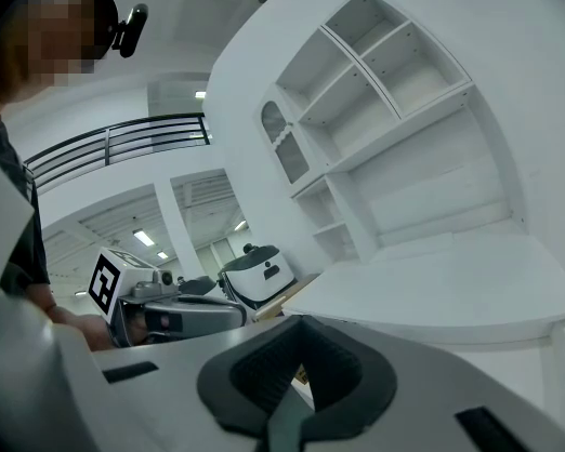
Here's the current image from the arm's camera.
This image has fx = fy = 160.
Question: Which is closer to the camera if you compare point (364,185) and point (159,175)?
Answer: Point (364,185).

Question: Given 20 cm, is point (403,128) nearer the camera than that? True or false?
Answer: False.

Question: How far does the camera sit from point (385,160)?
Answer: About 71.3 cm.

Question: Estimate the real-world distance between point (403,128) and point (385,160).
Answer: About 25.6 cm.

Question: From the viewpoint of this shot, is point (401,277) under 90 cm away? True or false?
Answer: True.

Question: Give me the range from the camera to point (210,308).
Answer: About 15.0 cm.

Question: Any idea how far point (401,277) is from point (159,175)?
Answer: About 253.1 cm.

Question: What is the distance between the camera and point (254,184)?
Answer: About 179.0 cm.

